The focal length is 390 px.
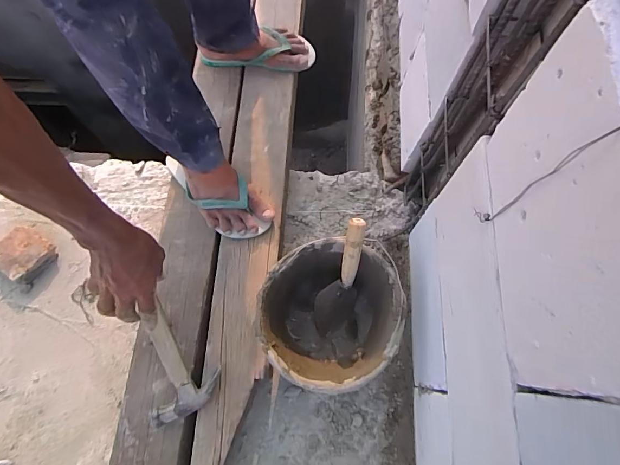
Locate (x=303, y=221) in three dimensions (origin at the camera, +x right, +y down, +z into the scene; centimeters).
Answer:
(-1.2, -2.4, 87.9)

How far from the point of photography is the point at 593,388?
24.4cm

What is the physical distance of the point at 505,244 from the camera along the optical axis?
38.3cm

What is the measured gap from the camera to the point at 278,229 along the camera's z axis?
787mm

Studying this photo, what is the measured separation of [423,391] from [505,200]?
40.1cm

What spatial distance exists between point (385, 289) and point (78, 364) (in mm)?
620

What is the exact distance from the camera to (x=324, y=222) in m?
0.880

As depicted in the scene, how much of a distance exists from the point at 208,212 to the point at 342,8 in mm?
1918

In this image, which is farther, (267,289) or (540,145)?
(267,289)

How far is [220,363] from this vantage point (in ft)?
2.304

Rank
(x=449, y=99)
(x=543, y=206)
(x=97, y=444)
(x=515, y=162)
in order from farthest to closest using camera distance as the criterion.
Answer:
(x=97, y=444) → (x=449, y=99) → (x=515, y=162) → (x=543, y=206)

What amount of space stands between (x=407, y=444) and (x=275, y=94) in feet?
2.558

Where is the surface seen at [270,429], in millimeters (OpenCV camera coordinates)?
(-72, 373, 740)

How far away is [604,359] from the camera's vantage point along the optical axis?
236 mm

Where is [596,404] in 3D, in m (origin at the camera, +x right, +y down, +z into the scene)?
(0.196, 0.117, 0.248)

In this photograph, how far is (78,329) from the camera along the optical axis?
0.827m

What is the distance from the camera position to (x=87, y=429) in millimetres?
767

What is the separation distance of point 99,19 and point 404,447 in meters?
0.810

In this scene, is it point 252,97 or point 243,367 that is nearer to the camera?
point 243,367

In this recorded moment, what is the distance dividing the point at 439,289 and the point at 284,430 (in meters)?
0.406

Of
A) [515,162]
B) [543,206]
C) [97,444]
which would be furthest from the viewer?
[97,444]

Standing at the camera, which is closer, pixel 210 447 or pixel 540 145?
pixel 540 145

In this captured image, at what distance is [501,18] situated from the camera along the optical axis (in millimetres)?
443
